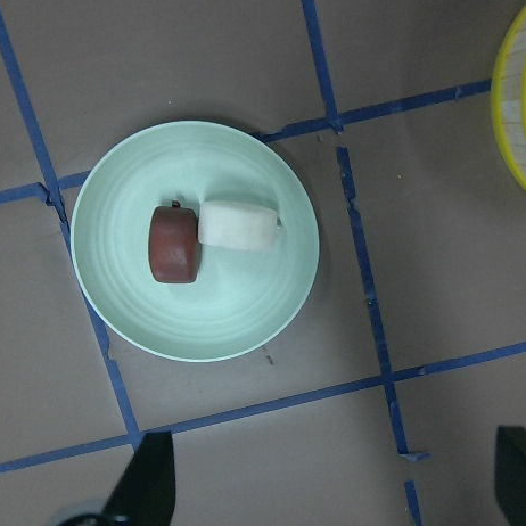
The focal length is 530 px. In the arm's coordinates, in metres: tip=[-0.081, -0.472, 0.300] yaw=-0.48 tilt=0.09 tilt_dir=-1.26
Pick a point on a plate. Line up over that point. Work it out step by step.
Plate: at (245, 295)
Spot straight below the gripper: (284, 260)
Offset right in the image ≈ -0.035 m
Offset up in the image ≈ -0.031 m
Image right, in the arm's axes = (cos(yaw), sin(yaw)) = (cos(-0.48), sin(-0.48)) = (0.887, -0.462)
Image up, in the arm's axes = (-sin(yaw), cos(yaw)) = (0.462, 0.887)
Move = offset right × image right + offset up × image up = -0.035 × (0.887, -0.462) + (-0.031) × (0.462, 0.887) = (-0.045, -0.011) m
Target = tip + move = (-0.081, -0.472) + (-0.045, -0.011) = (-0.126, -0.483) m
Length of the move = √((-0.045)² + (-0.011)²) = 0.046 m
Lined up before moving (within 0.02 m)? 0.046 ≥ 0.02, so no
